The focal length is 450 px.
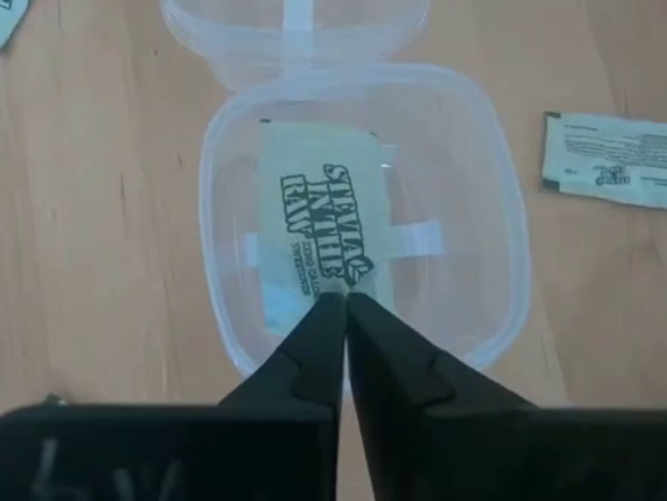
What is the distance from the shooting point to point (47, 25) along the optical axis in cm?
17.7

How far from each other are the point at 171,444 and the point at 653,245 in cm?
20.6

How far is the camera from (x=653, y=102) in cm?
19.4

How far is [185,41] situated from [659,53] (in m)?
0.20

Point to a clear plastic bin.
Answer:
[492, 280]

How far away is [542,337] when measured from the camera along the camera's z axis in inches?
6.91

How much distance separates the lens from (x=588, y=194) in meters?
0.19

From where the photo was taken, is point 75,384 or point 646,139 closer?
point 75,384

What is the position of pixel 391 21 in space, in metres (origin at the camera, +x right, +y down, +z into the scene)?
(0.024, -0.097, 0.190)

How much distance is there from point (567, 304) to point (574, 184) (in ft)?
0.16

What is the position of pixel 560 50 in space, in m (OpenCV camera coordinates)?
(0.095, -0.084, 0.194)

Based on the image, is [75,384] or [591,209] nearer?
[75,384]

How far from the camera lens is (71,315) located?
160mm

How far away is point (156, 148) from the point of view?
0.569 feet

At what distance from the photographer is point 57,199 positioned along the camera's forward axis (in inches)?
6.57

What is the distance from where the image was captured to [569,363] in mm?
175

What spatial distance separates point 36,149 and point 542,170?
8.03 inches

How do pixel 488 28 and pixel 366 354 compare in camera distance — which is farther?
pixel 488 28
